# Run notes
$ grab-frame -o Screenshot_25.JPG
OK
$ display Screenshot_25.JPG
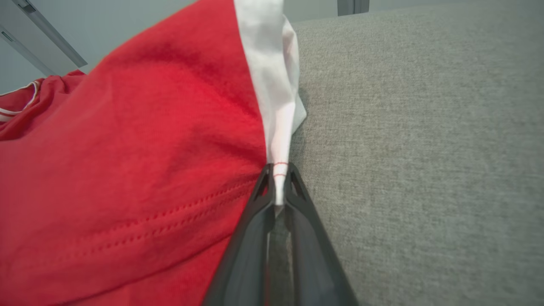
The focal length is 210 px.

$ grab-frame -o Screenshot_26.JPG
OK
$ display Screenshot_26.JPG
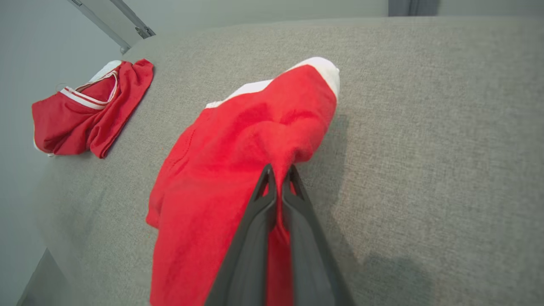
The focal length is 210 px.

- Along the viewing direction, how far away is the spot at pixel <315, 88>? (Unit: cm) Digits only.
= 13.0
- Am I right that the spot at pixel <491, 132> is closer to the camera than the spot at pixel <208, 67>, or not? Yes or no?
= Yes
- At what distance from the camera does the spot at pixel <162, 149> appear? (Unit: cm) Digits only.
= 25.1
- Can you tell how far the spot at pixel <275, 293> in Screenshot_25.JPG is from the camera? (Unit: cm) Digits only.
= 7.6
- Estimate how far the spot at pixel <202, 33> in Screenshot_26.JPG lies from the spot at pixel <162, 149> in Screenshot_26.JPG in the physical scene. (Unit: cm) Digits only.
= 21.2
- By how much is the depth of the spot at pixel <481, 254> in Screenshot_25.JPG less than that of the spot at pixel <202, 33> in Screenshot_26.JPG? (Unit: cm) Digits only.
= 27.3
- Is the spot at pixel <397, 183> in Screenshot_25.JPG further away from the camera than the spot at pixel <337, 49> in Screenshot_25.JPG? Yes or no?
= No
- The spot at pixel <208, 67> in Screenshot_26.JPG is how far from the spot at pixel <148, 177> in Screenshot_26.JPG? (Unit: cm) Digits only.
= 16.1
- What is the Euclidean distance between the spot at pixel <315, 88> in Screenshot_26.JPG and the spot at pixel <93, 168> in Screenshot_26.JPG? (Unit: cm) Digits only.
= 34.2
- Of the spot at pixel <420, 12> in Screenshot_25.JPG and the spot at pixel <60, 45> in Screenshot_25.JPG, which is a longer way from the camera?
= spot at pixel <60, 45> in Screenshot_25.JPG
